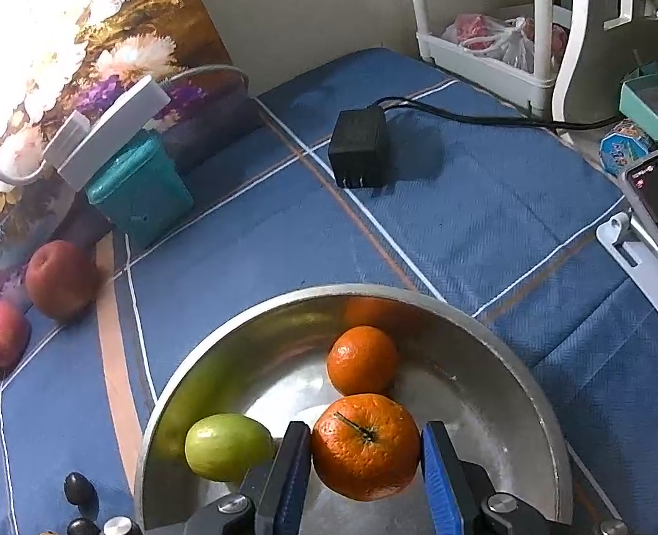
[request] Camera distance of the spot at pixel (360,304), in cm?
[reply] around 21.2 cm
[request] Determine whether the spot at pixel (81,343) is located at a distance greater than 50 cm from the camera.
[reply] no
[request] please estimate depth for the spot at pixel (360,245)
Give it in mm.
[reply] around 273 mm
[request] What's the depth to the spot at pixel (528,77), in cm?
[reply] around 34.5 cm
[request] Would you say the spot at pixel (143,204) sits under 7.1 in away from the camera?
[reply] no
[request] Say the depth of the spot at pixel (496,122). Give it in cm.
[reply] around 31.5 cm
